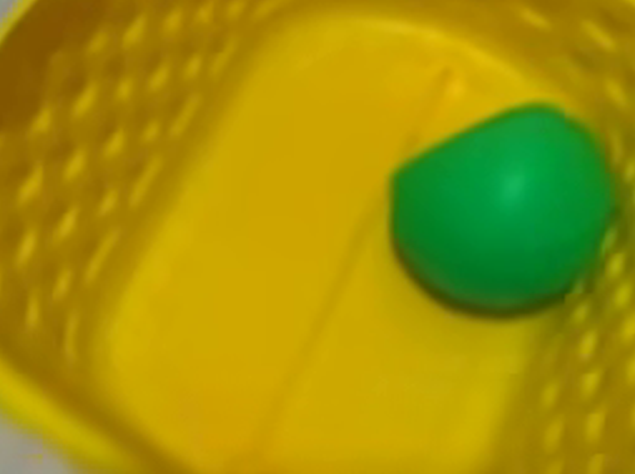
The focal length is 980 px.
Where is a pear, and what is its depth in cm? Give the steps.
Position in the image: (503, 206)
Edges: (406, 267), (608, 167)
Size in pixels = sqrt((608 - 406)^2 + (267 - 167)^2) = 225 px
True size ≈ 6.6 cm
Depth = focal length * true size / size in pixels = 980 * 6.6 / 225 = 28.7 cm
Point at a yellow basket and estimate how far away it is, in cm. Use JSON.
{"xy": [13, 146], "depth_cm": 23.1}
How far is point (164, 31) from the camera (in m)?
0.276
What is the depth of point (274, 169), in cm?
31.8
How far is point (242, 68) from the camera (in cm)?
32.0
